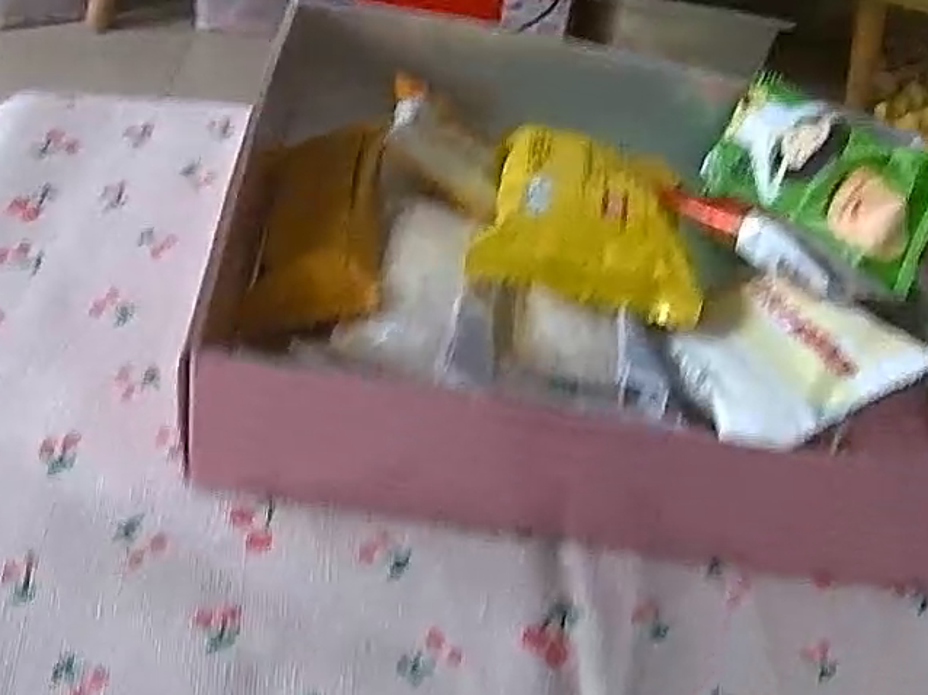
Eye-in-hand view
Q1. After a 180-degree roll of the camera about its lens axis, is the yellow packet @ column 585, row 227 pictured to the left or right of the green cookie packet @ column 876, row 195?
A1. right

Q2. Would the claim 'the yellow packet @ column 585, row 227 sits to the left of the green cookie packet @ column 876, row 195 from the camera's view' be a mistake?
A2. no

